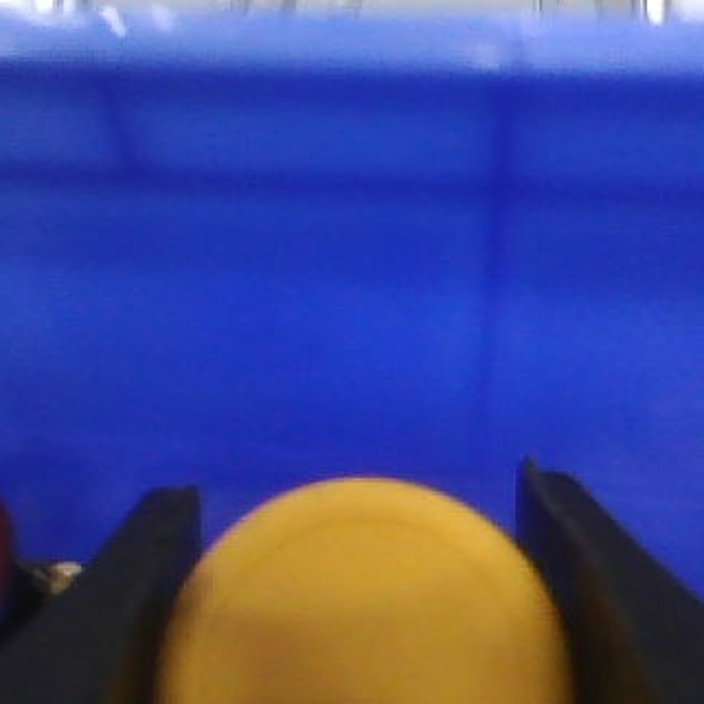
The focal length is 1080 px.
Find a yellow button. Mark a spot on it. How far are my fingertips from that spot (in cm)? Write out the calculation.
Where the fingertips would meet: pixel (365, 562), depth ≈ 11.7 cm
Yellow button: pixel (367, 665), depth ≈ 9.3 cm
Forward = object depth - fingertip depth = 9.3 - 11.7 = -2.4 cm
Right of the fingertips ≈ 0.0 cm
Down from the fingertips ≈ 0.2 cm
Straight-line distance = √(forward² + right² + down²) = √((-2.4)² + 0.0² + 0.2²) = 2.4 cm
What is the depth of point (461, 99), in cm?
18.7
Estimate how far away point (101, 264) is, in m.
0.235
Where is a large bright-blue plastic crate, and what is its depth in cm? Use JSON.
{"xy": [77, 259], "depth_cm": 23.5}
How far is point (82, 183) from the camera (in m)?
0.214
